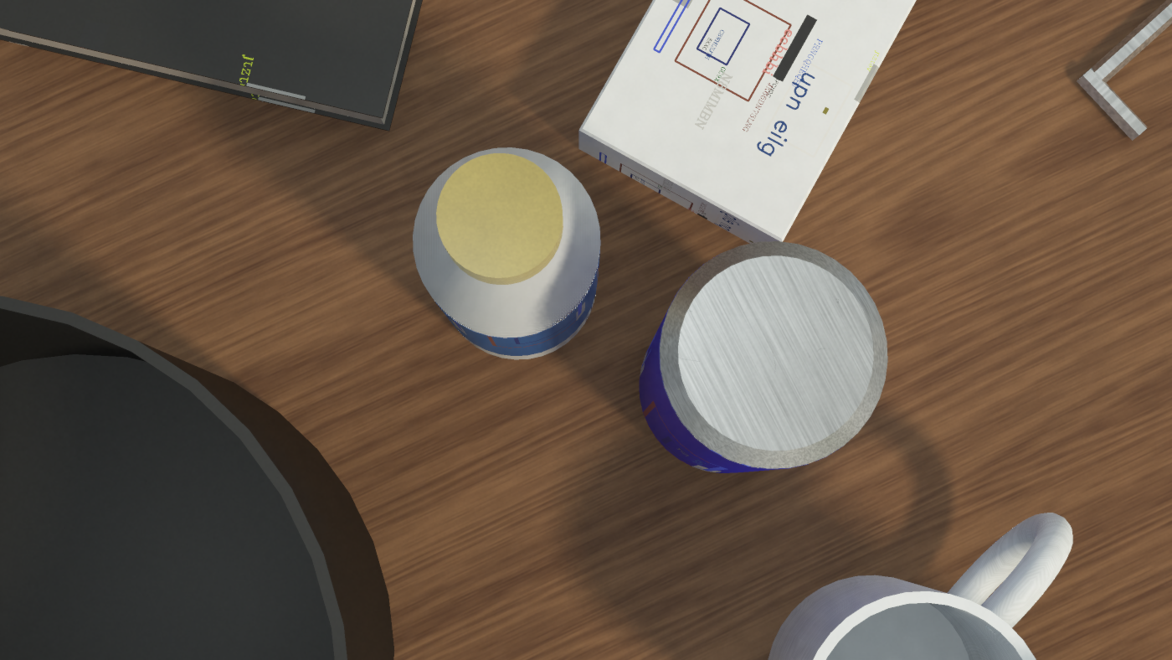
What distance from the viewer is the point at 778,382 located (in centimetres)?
36.6

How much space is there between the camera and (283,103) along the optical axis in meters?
0.508

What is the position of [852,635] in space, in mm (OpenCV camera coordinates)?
(82, 93, 489)

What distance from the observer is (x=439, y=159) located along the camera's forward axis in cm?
50.7

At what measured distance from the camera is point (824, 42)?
1.582 ft

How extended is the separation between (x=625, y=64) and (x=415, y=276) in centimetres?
9.4

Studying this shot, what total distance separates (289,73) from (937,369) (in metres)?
0.221

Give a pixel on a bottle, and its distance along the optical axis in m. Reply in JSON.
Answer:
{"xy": [510, 251], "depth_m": 0.378}

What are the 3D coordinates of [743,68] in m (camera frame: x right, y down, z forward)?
(0.047, -0.079, 0.481)

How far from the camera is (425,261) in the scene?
410mm

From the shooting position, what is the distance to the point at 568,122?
50.8cm

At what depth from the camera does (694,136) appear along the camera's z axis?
0.479 meters

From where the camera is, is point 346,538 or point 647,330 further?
point 647,330

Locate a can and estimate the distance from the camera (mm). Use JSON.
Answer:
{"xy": [763, 361], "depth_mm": 367}

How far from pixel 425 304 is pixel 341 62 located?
79 mm

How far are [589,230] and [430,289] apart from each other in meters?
0.044

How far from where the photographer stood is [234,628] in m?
0.489

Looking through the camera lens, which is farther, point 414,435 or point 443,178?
point 414,435
